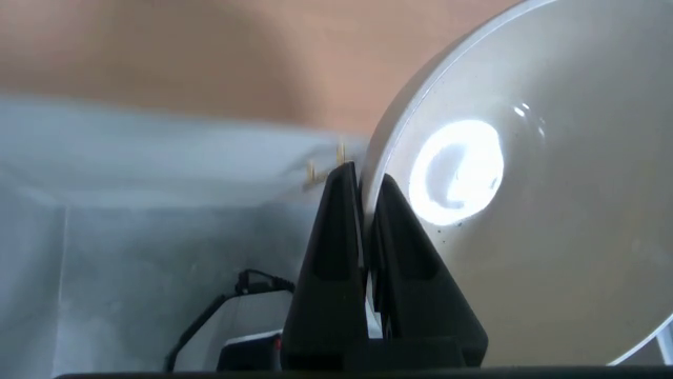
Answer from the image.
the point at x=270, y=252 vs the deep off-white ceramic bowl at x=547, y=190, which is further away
point at x=270, y=252
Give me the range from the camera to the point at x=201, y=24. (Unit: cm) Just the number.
22.3
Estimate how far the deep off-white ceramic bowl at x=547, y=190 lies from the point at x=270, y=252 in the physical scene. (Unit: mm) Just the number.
924
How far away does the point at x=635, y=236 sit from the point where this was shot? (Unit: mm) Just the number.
159
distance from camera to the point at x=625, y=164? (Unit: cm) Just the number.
15.9
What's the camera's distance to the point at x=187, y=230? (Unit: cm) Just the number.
93.0
